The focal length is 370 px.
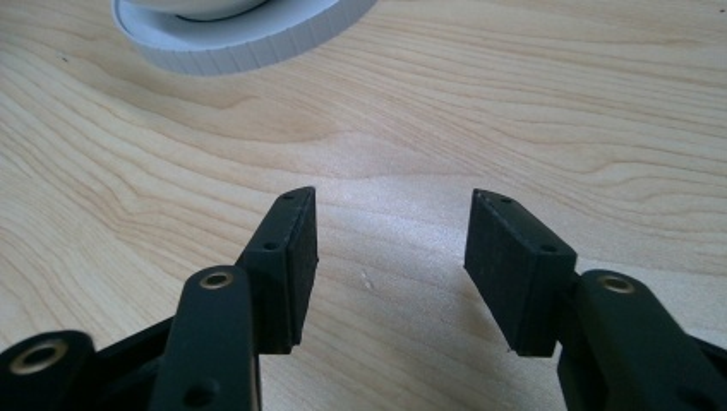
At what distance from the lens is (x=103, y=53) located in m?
0.219

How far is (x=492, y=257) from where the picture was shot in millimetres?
88

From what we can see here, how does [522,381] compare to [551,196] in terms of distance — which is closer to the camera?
[522,381]

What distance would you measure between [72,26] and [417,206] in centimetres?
26.2

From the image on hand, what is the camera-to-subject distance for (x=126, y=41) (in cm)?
22.1

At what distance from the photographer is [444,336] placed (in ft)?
0.361

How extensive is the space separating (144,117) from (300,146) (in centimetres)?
8.8

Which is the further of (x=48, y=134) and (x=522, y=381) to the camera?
(x=48, y=134)

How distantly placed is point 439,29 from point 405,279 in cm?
12.6

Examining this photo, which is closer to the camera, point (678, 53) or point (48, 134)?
point (678, 53)

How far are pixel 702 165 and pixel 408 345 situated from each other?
0.377 ft

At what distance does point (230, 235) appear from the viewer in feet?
0.460

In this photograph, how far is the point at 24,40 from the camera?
0.797 ft

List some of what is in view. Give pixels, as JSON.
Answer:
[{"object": "bowl", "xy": [210, 7]}]

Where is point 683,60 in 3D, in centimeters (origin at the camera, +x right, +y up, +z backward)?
(12.7, 5.7, -14.6)

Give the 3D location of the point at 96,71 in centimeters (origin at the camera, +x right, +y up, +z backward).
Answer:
(-15.1, 7.6, -21.0)

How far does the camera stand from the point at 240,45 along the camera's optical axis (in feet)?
0.575

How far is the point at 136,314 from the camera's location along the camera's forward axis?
13.1 centimetres
